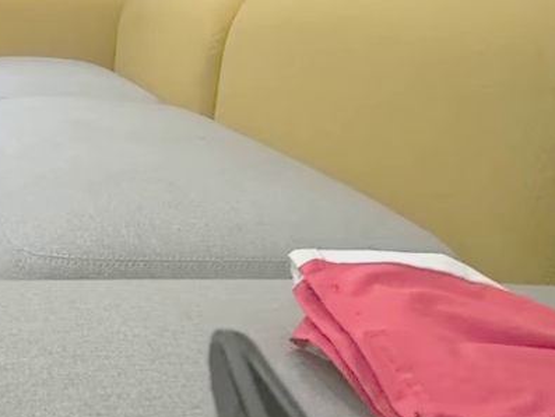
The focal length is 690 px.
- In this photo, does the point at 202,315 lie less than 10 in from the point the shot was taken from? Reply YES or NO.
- NO
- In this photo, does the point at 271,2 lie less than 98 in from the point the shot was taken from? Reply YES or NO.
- YES
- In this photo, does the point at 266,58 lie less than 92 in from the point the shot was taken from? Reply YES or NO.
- YES
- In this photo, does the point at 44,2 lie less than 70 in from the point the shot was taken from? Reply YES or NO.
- NO
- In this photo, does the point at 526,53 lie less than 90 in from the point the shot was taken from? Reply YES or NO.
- YES
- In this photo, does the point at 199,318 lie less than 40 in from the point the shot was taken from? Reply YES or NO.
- YES
